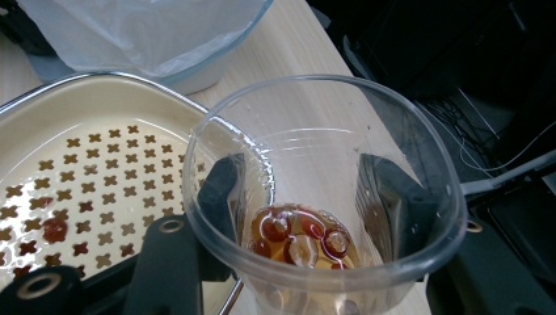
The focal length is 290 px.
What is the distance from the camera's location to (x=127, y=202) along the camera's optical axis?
16.1 centimetres

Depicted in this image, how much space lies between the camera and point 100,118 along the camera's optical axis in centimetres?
17.8

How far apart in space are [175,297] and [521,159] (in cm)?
227.6

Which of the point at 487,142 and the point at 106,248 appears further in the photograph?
the point at 487,142

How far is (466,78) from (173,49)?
2.180 m

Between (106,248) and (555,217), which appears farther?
(555,217)

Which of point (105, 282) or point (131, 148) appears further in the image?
point (131, 148)

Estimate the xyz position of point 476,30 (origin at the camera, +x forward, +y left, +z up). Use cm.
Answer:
(136.0, -95.8, 60.7)

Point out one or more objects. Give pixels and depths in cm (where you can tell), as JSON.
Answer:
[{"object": "strainer", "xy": [85, 163], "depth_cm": 16.3}, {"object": "cup", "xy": [394, 151]}]

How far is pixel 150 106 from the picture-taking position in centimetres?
18.6

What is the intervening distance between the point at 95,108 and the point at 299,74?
36.6 cm

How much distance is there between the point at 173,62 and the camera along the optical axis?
0.257 meters

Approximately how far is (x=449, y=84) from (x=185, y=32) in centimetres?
207.6

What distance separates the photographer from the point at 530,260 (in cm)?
85.8

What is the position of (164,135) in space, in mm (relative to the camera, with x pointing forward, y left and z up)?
(193, 77, 14)

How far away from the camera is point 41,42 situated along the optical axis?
0.902 feet

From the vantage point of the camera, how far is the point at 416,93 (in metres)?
1.771

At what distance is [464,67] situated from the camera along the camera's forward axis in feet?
5.557
